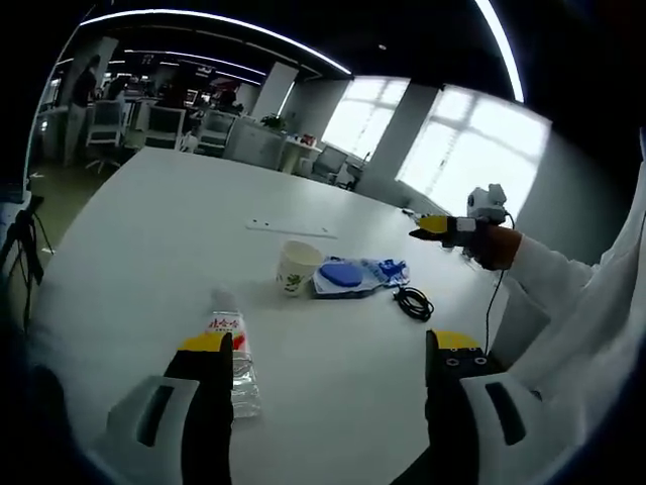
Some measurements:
With focus locked on the long white strip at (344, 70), does the paper cup sit behind the focus or in front of the focus? Answer in JSON. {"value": "in front of the focus"}
Taking image rows numbered from the top, is the row of the long white strip minus the row of the paper cup positive or negative? Answer in JSON. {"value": "negative"}
Assuming they are the same real size, which would fill less of this camera's frame, the paper cup or the long white strip? Answer in JSON. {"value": "the long white strip"}
